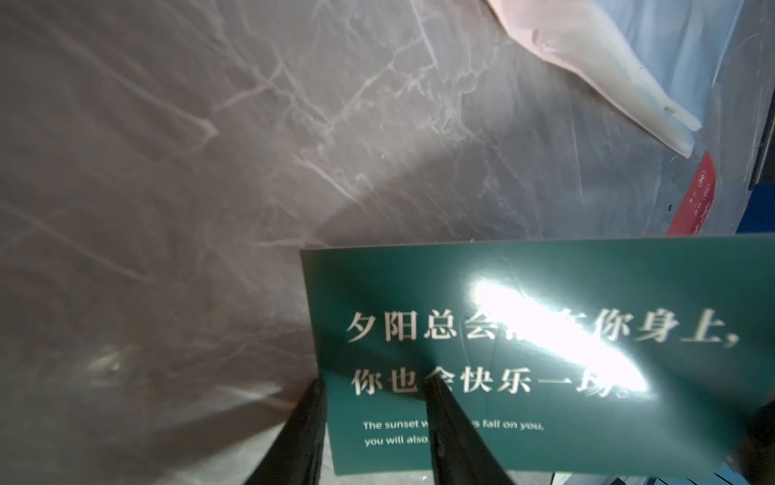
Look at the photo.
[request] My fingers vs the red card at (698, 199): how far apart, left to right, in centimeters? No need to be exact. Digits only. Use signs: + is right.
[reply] 31
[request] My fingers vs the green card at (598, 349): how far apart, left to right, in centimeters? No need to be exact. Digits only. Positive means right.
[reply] 7
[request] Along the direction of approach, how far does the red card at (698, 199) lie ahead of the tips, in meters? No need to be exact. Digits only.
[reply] 0.19
